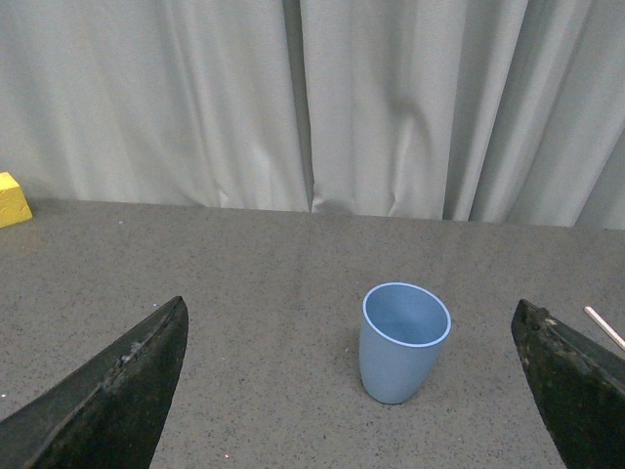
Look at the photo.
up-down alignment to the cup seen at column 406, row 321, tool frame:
down 0.200 m
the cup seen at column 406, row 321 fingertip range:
0.308 m
